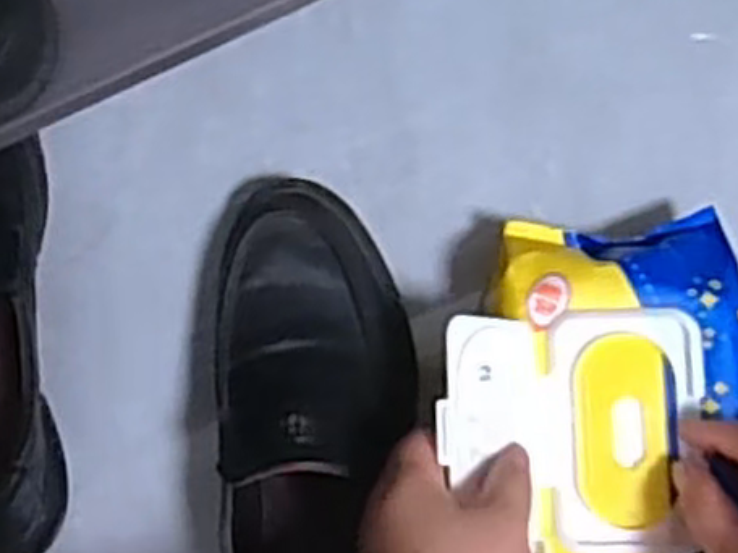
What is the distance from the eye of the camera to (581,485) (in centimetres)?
54.3

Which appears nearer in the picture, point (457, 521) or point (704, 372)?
point (457, 521)

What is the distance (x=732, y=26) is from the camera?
0.65 metres

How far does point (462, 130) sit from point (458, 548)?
26.9cm

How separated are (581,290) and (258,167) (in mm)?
193

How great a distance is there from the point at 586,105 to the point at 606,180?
43 mm

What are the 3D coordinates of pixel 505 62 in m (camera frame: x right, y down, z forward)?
(0.076, -0.120, 0.650)

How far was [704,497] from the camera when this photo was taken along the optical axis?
51.0cm

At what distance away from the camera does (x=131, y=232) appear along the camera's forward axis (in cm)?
62.5

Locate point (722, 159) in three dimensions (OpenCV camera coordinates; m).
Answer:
(0.193, -0.065, 0.641)

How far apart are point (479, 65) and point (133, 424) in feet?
0.89

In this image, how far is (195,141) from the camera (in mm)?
638

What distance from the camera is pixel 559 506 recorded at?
54.1 cm

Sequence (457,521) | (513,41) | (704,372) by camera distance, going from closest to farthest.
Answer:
1. (457,521)
2. (704,372)
3. (513,41)

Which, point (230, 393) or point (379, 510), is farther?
point (230, 393)

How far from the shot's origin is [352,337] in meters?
0.57

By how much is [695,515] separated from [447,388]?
0.390ft

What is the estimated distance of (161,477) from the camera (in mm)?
611

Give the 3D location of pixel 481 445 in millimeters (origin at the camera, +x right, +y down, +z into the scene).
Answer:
(50, 75, 523)

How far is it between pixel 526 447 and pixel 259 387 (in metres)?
0.13

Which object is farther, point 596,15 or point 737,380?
point 596,15

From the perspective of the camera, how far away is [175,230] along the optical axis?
62.7 centimetres

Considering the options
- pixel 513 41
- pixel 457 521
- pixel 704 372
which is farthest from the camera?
pixel 513 41
